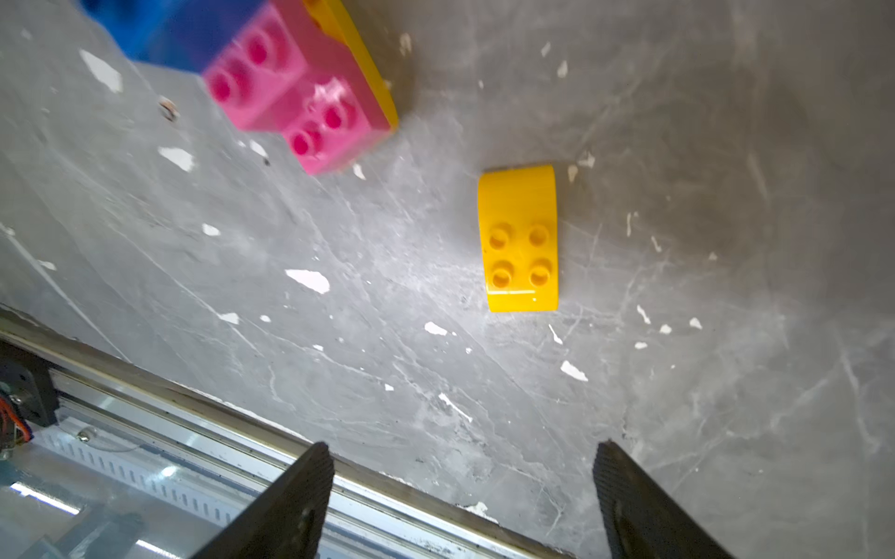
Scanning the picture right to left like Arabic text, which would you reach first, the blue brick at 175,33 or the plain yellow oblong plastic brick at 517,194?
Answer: The plain yellow oblong plastic brick.
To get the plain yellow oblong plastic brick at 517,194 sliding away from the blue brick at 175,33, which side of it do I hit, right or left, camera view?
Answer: Left.
